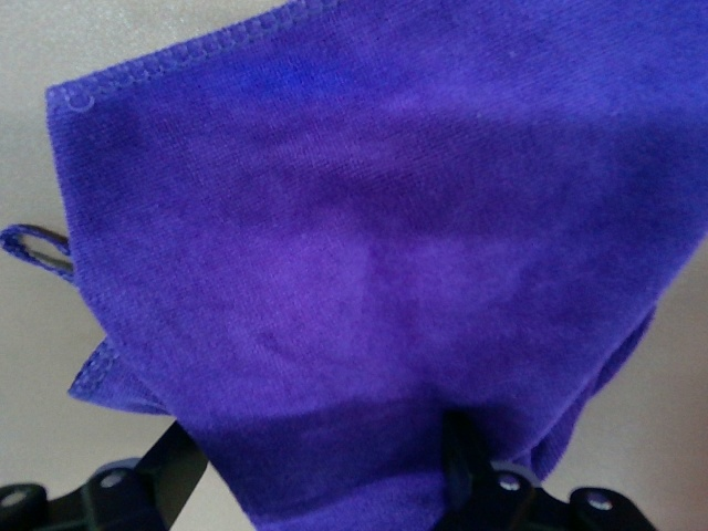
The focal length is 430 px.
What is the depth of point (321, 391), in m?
0.13
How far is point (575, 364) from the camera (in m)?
0.13
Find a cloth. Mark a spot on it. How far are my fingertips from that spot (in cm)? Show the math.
Where the fingertips would meet: at (328, 423), depth ≈ 16.4 cm
Cloth: at (357, 218), depth ≈ 12.3 cm
Forward = object depth - fingertip depth = 12.3 - 16.4 = -4.1 cm
Right of the fingertips ≈ 1.1 cm
Down from the fingertips ≈ -7.4 cm
Distance = sqrt(forward^2 + right^2 + down^2) = sqrt((-4.1)^2 + 1.1^2 + (-7.4)^2) = 8.5 cm
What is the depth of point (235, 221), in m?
0.12
